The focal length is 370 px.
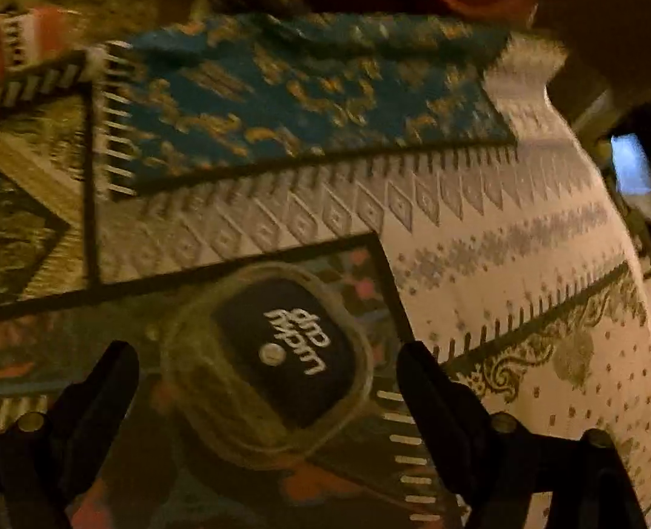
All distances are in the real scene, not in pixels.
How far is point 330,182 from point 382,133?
0.163 ft

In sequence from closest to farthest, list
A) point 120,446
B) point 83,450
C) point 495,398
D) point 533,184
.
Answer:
point 83,450 → point 120,446 → point 495,398 → point 533,184

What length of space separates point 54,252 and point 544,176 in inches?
11.71

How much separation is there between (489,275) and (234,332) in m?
0.132

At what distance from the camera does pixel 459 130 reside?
0.712 ft

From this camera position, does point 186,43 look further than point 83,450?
Yes

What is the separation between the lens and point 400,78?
22.0cm

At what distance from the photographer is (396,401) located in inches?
5.88

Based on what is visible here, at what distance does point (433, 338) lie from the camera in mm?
164

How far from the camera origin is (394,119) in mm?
205

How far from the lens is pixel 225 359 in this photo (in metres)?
0.131

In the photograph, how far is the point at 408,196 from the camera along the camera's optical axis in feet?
0.616

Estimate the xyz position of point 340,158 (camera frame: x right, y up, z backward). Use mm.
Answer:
(9, 54, -186)

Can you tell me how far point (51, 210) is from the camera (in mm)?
138

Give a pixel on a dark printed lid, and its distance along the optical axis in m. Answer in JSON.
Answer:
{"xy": [276, 357], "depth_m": 0.132}

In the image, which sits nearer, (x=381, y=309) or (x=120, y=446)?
(x=120, y=446)

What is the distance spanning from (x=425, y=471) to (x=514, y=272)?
0.114 metres

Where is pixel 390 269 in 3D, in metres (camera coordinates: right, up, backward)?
(0.030, -0.002, -0.170)
